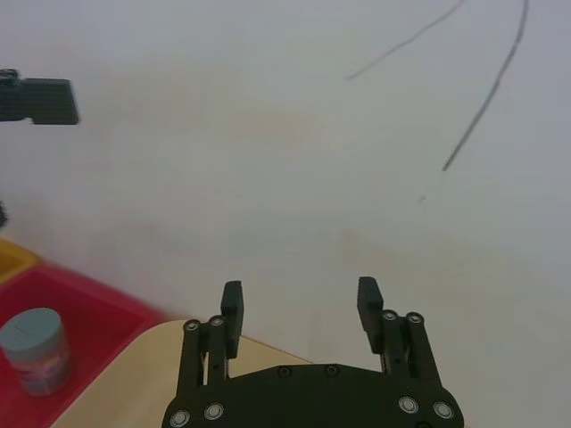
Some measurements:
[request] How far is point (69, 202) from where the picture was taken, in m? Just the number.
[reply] 0.37
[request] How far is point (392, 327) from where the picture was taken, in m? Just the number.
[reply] 0.14
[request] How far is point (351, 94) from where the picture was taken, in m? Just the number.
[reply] 0.22
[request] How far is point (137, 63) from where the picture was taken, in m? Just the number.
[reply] 0.27
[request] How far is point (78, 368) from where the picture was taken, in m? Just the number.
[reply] 0.38
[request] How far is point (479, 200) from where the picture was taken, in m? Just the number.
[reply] 0.22
